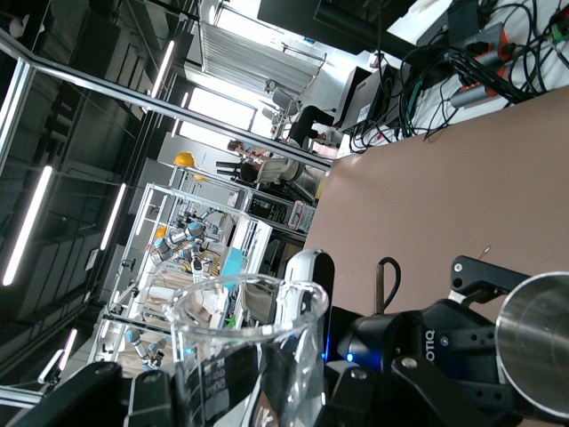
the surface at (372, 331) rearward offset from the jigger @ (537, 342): 3.4 inches
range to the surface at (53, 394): 3.5 inches
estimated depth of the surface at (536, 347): 5.3 inches
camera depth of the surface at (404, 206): 30.0 inches
